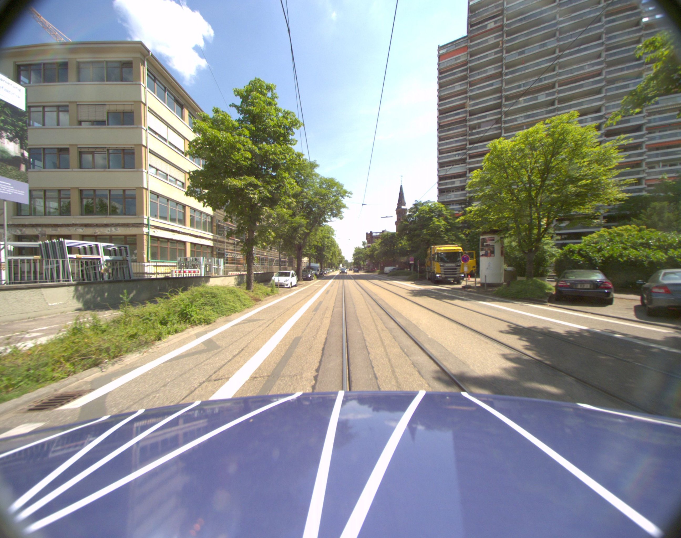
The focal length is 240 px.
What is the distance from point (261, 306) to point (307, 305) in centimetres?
225

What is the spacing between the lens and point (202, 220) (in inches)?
1315

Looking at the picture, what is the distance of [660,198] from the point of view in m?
31.1

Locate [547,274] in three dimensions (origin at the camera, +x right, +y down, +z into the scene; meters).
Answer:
(17.60, 0.25, 20.46)

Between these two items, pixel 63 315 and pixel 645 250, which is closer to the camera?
pixel 63 315

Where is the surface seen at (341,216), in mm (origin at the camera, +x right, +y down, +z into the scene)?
(-12, -5349, 23033)

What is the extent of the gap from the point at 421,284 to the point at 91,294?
24.3 meters

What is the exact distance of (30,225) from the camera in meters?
21.5

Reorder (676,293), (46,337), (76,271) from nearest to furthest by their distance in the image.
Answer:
(46,337), (676,293), (76,271)

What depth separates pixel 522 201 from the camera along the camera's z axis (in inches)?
586

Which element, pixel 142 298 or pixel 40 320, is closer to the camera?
pixel 40 320

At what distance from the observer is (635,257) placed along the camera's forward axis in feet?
42.6

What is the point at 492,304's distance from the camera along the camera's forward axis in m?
11.0

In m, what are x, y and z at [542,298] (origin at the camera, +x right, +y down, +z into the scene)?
(9.34, 1.25, 11.12)

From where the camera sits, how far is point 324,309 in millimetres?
9563

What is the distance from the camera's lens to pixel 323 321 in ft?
24.8

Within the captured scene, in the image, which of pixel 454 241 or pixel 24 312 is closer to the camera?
pixel 24 312

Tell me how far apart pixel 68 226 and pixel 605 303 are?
37657 millimetres

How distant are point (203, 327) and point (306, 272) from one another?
1051 inches

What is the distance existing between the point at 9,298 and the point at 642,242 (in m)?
29.4

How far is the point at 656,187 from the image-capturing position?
31642 mm

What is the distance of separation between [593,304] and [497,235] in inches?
261

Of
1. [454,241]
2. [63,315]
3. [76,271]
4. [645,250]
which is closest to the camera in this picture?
[63,315]
